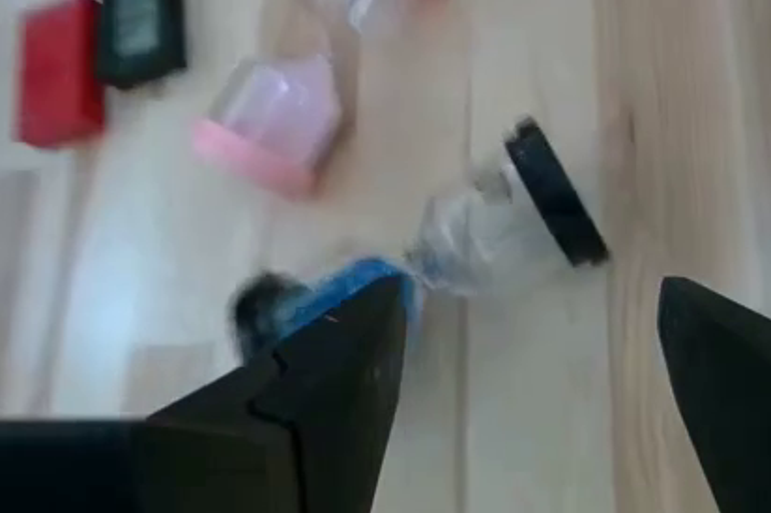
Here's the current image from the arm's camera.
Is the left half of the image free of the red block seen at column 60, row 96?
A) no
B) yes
A)
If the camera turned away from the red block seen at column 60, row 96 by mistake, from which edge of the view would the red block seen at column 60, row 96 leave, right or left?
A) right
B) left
B)
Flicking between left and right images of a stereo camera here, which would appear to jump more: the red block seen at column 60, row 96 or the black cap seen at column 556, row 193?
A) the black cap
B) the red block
A)
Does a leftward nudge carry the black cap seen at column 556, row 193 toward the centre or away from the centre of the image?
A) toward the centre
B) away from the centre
A)
